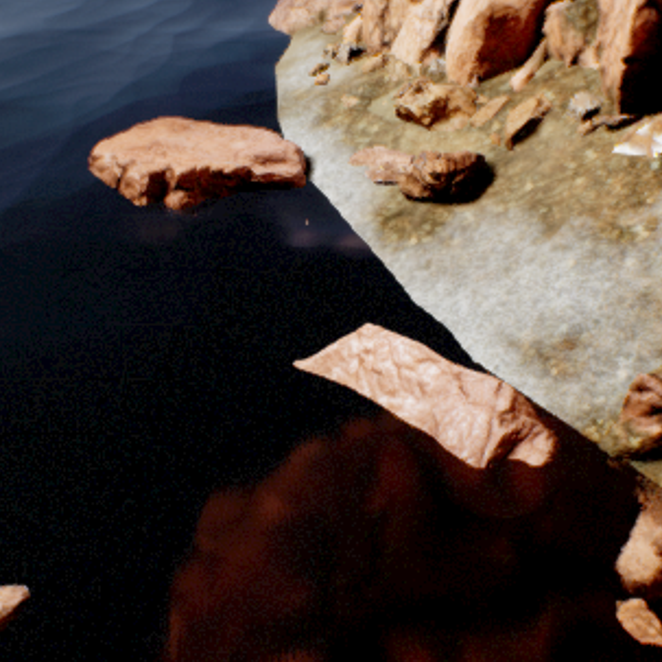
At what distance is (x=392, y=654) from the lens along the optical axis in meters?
7.94

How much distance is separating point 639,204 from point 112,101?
1486 cm

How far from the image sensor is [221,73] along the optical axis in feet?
69.6

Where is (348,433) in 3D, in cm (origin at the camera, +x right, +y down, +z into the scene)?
(24, 150, 1033)

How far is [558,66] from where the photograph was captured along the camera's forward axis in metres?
14.6

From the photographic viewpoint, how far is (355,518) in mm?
9261

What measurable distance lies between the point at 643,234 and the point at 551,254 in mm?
1411

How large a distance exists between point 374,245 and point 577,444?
568cm

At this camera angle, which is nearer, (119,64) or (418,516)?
(418,516)

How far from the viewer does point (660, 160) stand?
1188 cm

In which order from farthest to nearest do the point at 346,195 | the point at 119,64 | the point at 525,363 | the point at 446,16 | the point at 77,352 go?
the point at 119,64 → the point at 446,16 → the point at 346,195 → the point at 77,352 → the point at 525,363

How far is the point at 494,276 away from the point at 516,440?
3334 mm

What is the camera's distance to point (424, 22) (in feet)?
57.2

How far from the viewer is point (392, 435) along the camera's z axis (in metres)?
10.3

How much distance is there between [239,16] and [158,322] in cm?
1750

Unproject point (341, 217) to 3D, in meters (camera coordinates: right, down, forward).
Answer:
(0.21, -2.42, 14.82)

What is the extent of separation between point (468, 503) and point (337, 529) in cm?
178

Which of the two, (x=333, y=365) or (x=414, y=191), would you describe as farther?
(x=414, y=191)

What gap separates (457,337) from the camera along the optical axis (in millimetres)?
11820

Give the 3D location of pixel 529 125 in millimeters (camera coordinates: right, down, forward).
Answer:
(3889, -4052, 13843)

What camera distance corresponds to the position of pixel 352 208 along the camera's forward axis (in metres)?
14.9

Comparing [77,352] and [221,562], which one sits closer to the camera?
[221,562]

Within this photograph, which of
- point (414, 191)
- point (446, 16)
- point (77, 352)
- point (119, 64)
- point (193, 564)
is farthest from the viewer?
point (119, 64)
